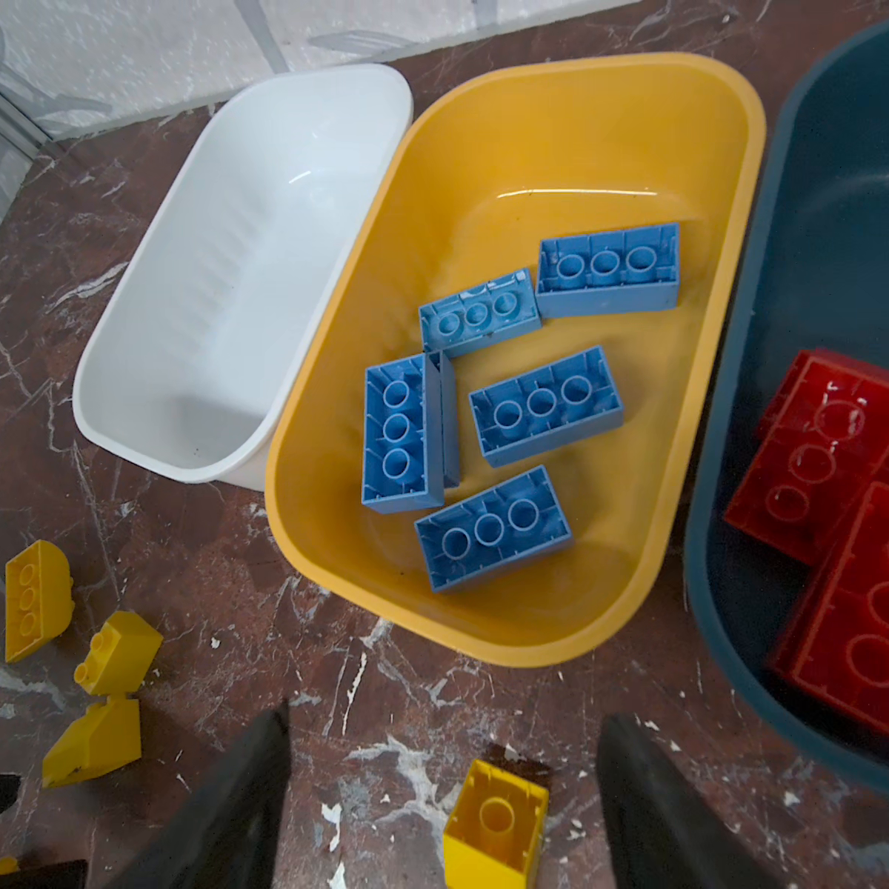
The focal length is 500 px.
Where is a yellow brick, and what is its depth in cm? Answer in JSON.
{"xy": [495, 822], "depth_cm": 18.8}
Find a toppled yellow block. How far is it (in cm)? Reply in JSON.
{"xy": [36, 572], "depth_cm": 32.4}
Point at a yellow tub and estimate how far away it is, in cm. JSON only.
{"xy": [555, 150], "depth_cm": 26.8}
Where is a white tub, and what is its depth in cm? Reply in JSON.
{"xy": [204, 331], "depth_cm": 35.6}
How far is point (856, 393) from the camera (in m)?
0.158
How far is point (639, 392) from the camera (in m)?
0.235
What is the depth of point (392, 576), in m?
0.235
